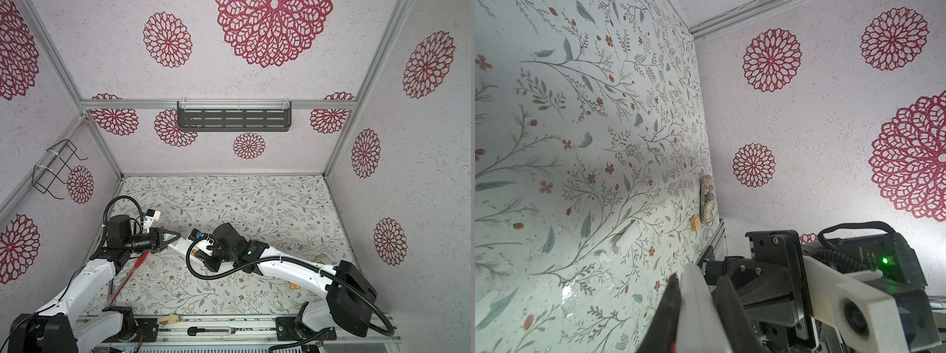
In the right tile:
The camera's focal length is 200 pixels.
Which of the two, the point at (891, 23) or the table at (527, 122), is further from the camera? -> The point at (891, 23)
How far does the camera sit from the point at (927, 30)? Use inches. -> Approx. 24.5 in
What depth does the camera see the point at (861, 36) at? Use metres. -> Approx. 0.670 m
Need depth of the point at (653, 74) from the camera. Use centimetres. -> Approx. 44.5 cm
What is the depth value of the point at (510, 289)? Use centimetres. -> Approx. 16.7 cm
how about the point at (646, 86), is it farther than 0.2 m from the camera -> Yep
